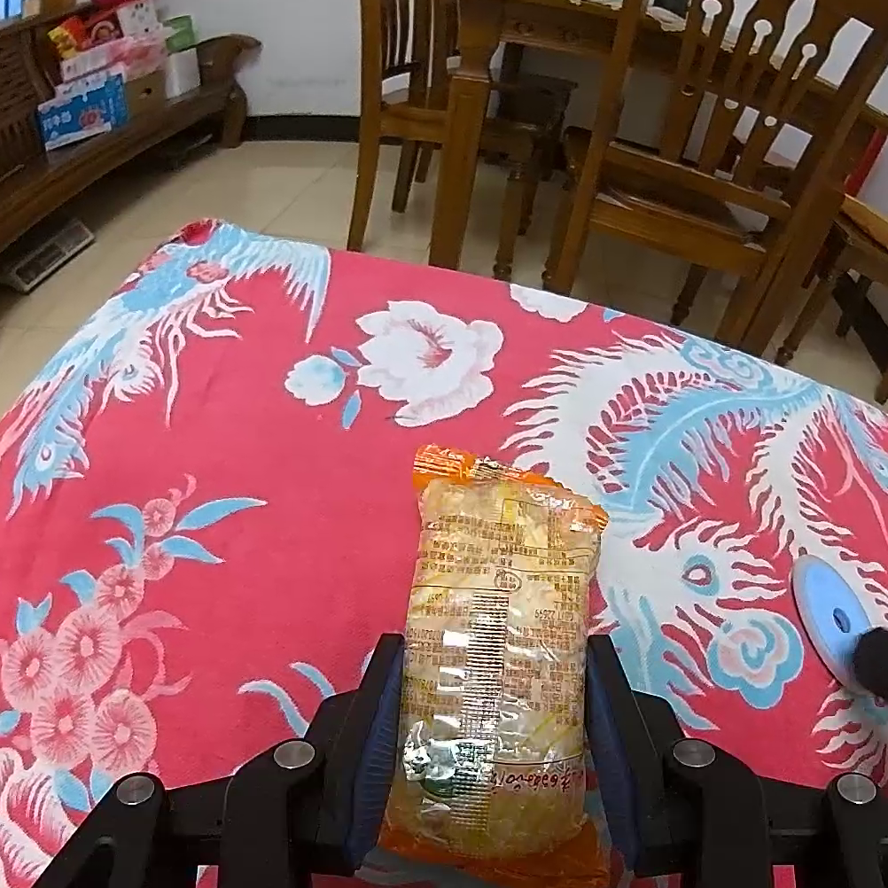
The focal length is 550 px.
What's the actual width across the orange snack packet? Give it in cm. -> ~3.8 cm.
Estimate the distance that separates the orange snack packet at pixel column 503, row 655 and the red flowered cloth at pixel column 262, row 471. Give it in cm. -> ~9.9 cm.
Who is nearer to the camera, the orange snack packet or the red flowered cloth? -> The orange snack packet.
